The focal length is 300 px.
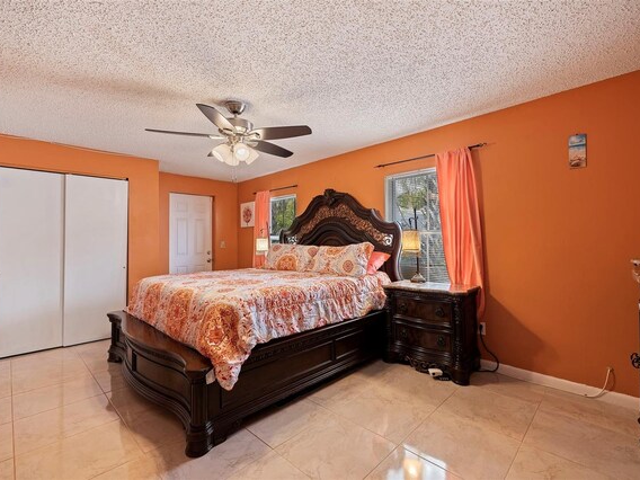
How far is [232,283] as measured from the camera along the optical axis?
2706 mm

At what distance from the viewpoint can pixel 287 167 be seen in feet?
16.7

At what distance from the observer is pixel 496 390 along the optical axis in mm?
2502

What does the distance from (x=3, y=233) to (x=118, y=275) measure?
3.96 feet

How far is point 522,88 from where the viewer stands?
8.11ft

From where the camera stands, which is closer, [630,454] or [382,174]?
[630,454]

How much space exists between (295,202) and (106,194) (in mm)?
2612

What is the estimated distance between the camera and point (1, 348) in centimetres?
342

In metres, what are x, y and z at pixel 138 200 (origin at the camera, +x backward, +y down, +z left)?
(-4.39, -0.57, 2.58)

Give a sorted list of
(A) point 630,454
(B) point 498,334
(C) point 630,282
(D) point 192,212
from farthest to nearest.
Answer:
1. (D) point 192,212
2. (B) point 498,334
3. (C) point 630,282
4. (A) point 630,454

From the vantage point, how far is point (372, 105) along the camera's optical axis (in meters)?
2.79

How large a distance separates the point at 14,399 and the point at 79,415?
76cm

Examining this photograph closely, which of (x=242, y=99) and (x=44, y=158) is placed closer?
(x=242, y=99)

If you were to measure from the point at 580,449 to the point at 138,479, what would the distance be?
2506 mm

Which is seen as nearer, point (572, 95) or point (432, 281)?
point (572, 95)

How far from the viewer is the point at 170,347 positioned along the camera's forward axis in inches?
84.3

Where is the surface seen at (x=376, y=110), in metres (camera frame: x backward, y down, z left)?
(-2.91, -1.24, -0.55)

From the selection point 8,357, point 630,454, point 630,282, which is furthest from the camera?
point 8,357

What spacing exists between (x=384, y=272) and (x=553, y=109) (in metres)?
2.19

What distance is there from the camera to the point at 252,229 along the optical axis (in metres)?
5.89

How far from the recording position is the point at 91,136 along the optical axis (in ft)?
11.7

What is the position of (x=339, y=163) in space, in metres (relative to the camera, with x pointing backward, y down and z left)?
(-4.32, -1.08, -0.28)

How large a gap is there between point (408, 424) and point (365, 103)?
102 inches
